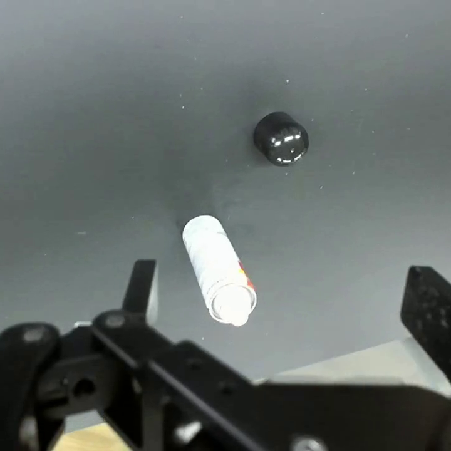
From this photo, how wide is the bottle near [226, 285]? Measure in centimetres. about 5.1 cm
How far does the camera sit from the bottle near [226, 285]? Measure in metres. about 0.466 m
